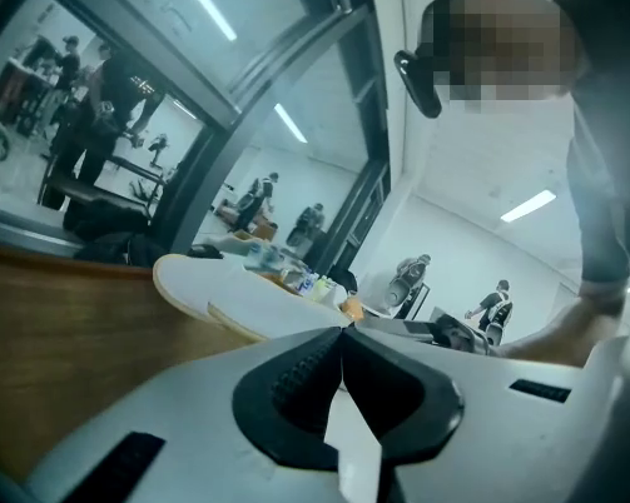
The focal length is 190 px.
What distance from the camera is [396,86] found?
1.15 metres

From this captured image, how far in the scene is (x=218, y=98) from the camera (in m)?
0.47

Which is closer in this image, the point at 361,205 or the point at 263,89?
the point at 263,89

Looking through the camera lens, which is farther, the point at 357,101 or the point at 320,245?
the point at 320,245

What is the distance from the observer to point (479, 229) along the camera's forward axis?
297.9 centimetres

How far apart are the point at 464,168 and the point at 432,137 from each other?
2.365 feet

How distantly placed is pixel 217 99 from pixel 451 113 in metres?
2.44

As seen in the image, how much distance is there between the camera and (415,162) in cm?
244.4

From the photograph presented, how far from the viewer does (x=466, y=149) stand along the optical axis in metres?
1.86

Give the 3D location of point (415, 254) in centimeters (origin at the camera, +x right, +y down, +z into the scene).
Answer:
(193.7, 7.8, 336.2)

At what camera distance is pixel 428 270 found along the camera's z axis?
3246 mm

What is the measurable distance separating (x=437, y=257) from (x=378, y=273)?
1215 millimetres

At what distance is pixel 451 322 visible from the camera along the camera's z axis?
7.24 inches

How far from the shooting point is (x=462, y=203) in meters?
2.96

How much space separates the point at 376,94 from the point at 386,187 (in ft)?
4.61

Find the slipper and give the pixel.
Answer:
[239,293]

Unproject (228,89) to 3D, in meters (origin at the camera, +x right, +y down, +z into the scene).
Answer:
(-0.314, -0.549, 0.501)

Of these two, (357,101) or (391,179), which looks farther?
(391,179)
